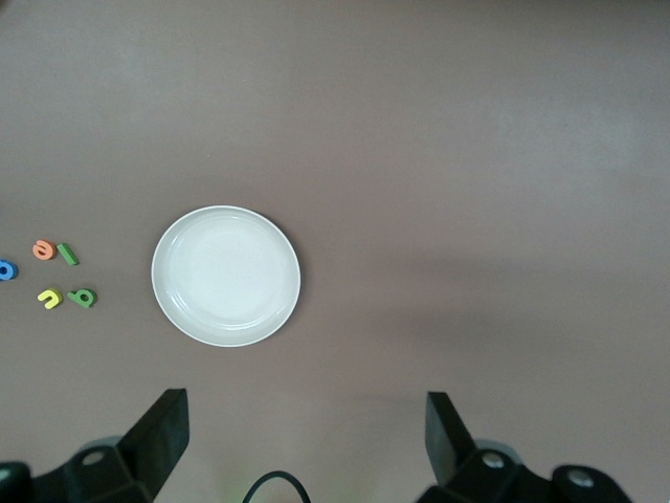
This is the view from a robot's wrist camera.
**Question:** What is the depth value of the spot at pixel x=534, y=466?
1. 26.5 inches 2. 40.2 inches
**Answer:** 1. 26.5 inches

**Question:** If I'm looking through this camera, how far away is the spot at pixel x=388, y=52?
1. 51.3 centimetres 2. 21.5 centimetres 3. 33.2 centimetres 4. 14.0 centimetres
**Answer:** 1. 51.3 centimetres

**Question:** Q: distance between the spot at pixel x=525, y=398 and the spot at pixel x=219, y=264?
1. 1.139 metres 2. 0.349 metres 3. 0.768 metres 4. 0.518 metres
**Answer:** 4. 0.518 metres

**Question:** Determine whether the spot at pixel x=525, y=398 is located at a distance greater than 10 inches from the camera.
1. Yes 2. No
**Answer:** 1. Yes

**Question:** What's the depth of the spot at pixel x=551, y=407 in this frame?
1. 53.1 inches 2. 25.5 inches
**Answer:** 2. 25.5 inches

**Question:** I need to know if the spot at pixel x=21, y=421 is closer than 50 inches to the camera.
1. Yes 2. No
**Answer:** 1. Yes

